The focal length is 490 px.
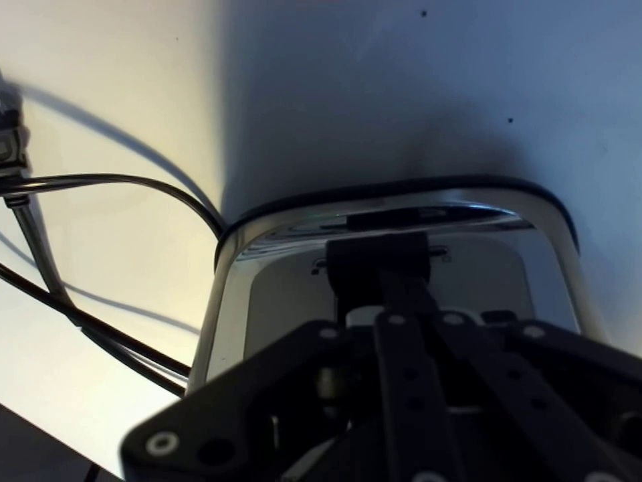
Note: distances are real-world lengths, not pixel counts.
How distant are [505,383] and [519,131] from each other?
161 millimetres

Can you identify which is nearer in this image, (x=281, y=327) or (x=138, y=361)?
(x=281, y=327)

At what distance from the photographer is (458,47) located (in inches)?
8.07

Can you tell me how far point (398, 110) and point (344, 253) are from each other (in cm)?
8.3

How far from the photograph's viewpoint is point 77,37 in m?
0.212

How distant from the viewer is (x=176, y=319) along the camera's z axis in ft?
1.045

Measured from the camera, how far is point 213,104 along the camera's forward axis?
0.745ft

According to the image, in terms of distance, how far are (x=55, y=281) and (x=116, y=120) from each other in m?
0.121

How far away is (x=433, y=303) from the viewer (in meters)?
0.140

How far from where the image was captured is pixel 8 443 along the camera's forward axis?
1042mm

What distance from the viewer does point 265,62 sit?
0.214m

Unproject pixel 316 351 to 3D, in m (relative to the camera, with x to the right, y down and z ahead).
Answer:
(-0.001, 0.025, 0.112)

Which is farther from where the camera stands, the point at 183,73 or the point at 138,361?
the point at 138,361

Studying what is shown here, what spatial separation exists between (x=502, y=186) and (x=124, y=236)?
20.3 cm

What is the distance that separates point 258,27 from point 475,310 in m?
0.143

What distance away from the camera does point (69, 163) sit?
0.252 meters

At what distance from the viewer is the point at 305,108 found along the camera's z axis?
225mm

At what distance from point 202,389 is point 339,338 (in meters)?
0.035

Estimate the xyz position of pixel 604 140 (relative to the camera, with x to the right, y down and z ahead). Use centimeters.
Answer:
(12.8, -4.5, 22.5)

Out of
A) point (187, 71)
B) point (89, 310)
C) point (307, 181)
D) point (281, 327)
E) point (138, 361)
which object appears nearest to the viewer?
point (281, 327)

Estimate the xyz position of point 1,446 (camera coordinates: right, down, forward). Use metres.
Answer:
(-0.660, 0.424, 0.995)

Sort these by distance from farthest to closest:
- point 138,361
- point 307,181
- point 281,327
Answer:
1. point 138,361
2. point 307,181
3. point 281,327

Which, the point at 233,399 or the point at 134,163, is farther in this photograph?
the point at 134,163
